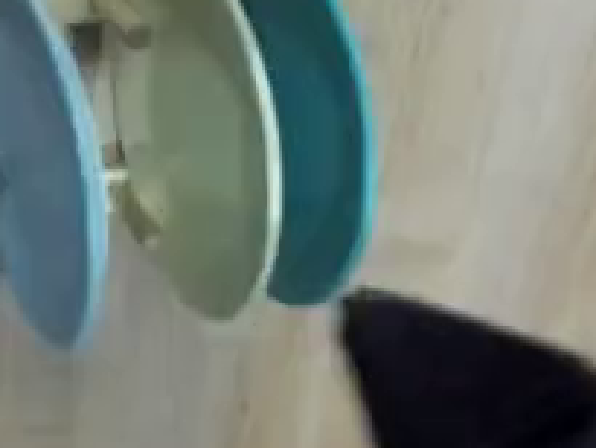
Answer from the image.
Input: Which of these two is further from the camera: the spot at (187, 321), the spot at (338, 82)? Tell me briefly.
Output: the spot at (187, 321)
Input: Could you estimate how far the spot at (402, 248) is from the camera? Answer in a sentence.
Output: It's roughly 0.434 m from the lens.
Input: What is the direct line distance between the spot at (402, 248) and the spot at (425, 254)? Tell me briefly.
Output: Around 0.011 m.
